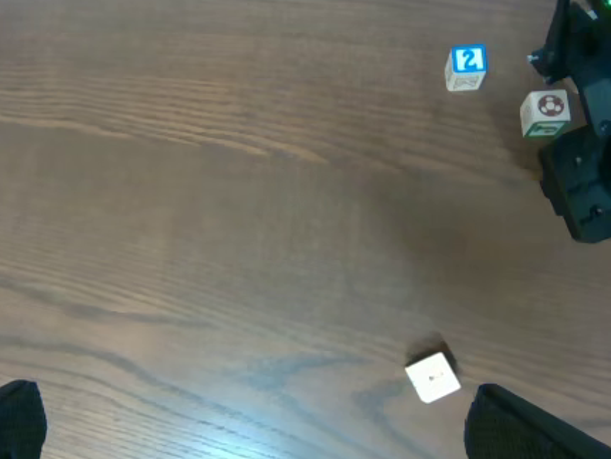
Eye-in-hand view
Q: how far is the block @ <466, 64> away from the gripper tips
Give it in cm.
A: 44.3 centimetres
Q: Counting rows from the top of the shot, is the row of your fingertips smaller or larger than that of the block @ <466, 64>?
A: larger
